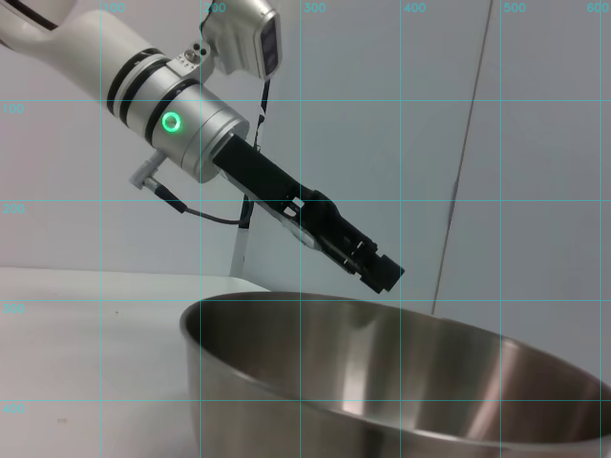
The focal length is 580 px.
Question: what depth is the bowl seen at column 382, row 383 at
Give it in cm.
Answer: 38.6 cm

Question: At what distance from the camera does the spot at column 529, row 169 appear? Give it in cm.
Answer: 59.3 cm

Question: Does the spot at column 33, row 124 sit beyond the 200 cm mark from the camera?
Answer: Nope

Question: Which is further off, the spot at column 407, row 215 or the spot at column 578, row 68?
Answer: The spot at column 407, row 215

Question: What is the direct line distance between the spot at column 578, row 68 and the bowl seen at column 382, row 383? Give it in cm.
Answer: 37.4 cm

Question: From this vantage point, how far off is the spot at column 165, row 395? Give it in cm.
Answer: 41.9 cm

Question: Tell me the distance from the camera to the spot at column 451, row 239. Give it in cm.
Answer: 66.2 cm

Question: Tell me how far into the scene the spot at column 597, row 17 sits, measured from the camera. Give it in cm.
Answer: 54.8 cm

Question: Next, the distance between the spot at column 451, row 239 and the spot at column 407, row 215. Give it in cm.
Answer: 7.1 cm

